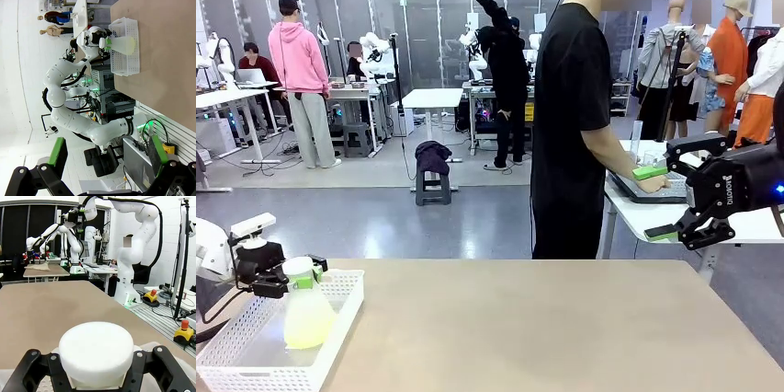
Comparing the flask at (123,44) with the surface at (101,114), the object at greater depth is the surface at (101,114).
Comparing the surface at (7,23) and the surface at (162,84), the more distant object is the surface at (7,23).
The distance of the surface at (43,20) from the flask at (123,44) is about three hundred forty-six centimetres.
